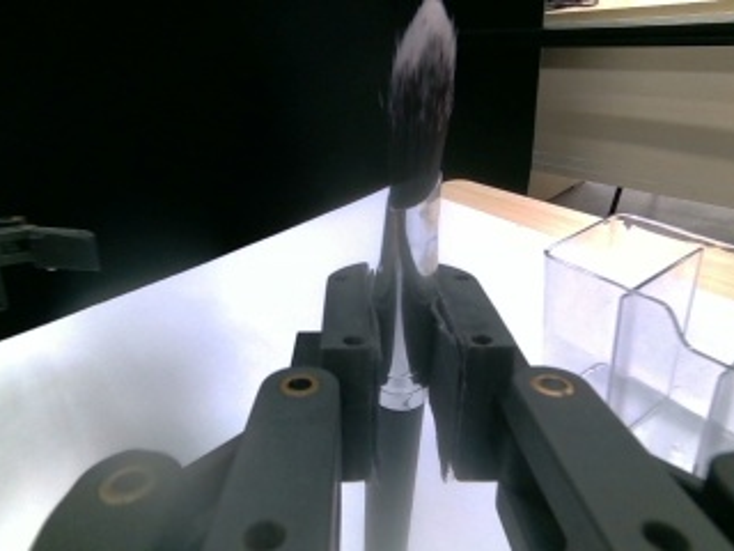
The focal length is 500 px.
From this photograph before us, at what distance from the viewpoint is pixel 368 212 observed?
557 mm

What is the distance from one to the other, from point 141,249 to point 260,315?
0.513 metres

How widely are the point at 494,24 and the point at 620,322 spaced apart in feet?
3.909

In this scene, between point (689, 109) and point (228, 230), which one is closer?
point (228, 230)

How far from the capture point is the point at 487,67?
4.011 ft

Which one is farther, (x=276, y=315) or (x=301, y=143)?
(x=301, y=143)

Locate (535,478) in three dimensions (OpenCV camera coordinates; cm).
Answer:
(2.1, 2.5, 6.1)

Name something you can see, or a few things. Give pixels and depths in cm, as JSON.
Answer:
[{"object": "dark bristle tuft", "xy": [420, 125], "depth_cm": 7.6}]

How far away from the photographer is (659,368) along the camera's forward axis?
0.676 ft

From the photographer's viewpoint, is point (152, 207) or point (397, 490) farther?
point (152, 207)

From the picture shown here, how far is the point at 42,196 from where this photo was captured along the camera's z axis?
2.336ft

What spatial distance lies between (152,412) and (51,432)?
68 mm

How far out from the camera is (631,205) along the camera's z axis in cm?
191.9

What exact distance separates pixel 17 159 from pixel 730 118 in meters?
1.504

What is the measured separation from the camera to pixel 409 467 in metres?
0.096

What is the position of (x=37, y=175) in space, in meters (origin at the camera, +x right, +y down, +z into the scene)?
(-0.475, -0.144, 0.702)

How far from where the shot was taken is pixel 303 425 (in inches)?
2.40

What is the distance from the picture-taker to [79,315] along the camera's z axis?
0.453 m
